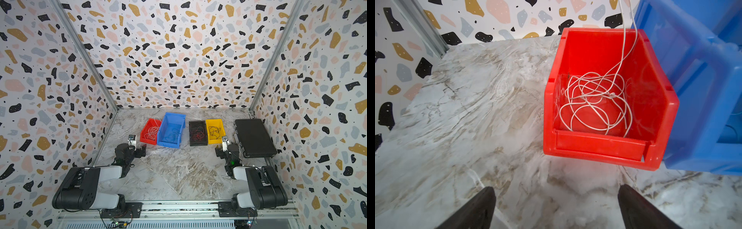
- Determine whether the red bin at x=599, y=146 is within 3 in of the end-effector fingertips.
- yes
